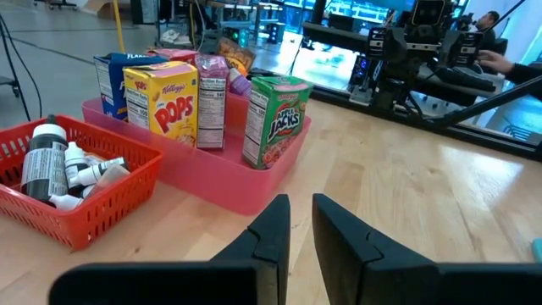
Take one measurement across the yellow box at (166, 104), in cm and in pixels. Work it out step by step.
True size ≈ 8.2 cm
Endpoints: (126, 104), (198, 104)
Size in the image = 198 - 126 = 72 px
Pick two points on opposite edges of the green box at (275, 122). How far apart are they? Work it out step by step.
True size ≈ 8.3 cm
Endpoints: (246, 119), (303, 126)
Size in the image = sqrt((303 - 246)^2 + (126 - 119)^2) = 57 px
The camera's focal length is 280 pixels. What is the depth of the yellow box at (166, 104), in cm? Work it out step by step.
Distance = focal length * true size / size in the image = 280 * 8.2 / 72 = 31.9 cm
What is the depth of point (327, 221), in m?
0.083
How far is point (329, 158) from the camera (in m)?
0.455
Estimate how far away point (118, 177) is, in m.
0.249
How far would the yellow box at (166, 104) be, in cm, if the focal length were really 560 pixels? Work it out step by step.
Distance = focal length * true size / size in the image = 560 * 8.2 / 72 = 63.8 cm
